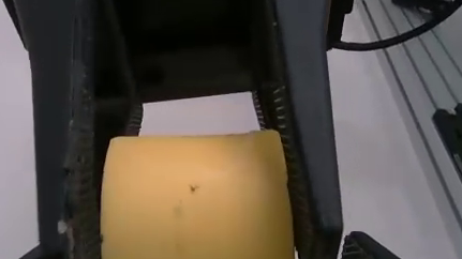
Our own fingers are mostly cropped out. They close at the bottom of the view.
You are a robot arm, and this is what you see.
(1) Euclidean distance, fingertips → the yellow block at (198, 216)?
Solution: ~29 mm
